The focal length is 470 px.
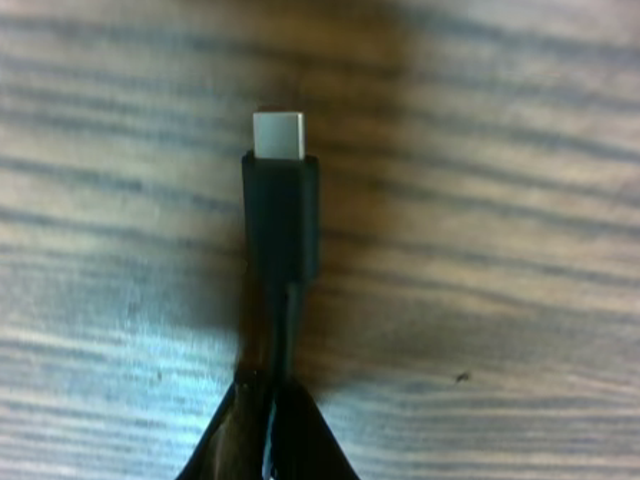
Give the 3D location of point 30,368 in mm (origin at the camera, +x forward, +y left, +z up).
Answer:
(91, 59, -27)

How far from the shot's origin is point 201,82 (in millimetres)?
70

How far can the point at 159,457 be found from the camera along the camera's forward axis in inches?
4.02

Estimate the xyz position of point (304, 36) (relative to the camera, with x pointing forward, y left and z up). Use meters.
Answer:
(0.069, 0.002, 0.030)

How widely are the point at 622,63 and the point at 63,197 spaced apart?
0.302 feet

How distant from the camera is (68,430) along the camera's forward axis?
9.8cm

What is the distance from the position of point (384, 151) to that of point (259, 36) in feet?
0.087

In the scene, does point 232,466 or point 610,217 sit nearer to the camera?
point 232,466

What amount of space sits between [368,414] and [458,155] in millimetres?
57

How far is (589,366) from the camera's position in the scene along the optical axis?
9.7 centimetres

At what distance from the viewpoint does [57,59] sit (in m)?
0.068

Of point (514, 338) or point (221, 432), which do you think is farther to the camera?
point (514, 338)

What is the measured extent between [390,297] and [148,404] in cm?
5.6

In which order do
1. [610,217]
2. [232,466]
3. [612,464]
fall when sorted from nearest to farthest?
[232,466], [610,217], [612,464]

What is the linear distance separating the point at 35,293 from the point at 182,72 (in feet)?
0.166

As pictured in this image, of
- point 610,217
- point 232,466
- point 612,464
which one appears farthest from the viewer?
point 612,464

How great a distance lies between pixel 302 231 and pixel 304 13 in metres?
0.033

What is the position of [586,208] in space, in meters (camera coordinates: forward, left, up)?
(0.083, -0.045, 0.005)

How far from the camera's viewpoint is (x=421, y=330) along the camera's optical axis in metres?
0.092

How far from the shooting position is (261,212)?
77 mm

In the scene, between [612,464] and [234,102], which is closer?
[234,102]

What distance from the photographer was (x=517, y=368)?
9.7 centimetres

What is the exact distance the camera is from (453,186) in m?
0.080
